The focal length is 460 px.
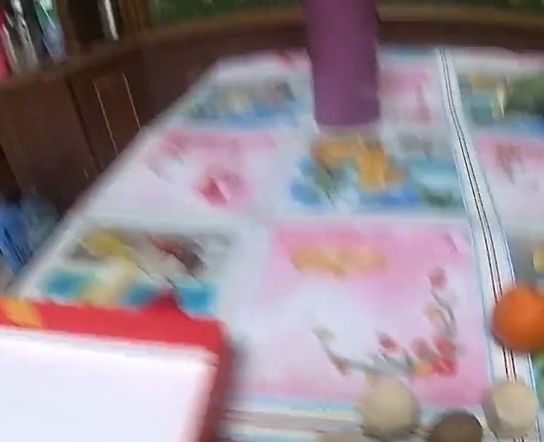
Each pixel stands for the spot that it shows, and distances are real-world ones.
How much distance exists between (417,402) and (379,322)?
5.1 centimetres

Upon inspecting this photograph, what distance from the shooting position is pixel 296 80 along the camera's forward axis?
542mm

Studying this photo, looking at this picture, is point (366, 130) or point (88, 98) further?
point (88, 98)

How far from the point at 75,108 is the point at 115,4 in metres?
0.383

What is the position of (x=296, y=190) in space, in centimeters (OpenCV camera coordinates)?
(1.8, -2.3, 33.9)

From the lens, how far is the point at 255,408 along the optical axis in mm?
191

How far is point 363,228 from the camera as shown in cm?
28.7

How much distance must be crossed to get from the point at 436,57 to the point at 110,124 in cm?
117.3

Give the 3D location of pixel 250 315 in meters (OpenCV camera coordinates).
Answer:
(-0.012, 0.050, 0.240)

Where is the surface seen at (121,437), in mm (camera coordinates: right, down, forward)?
(-69, 91, 179)

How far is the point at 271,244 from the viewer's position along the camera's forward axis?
11.37 inches

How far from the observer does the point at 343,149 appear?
385 mm

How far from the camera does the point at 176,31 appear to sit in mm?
1296

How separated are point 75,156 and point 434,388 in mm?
1506

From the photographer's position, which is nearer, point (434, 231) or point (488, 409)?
point (488, 409)

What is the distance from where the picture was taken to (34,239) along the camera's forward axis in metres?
1.463

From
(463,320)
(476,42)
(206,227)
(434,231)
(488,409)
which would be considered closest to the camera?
(488,409)

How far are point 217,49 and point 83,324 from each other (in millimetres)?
1223

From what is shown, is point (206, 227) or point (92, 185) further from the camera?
point (92, 185)

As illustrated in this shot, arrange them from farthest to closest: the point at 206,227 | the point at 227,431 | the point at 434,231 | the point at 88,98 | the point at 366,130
the point at 88,98 → the point at 366,130 → the point at 206,227 → the point at 434,231 → the point at 227,431

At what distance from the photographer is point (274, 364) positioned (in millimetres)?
210

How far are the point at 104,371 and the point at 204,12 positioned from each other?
4.298 feet

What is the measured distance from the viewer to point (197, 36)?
4.232ft
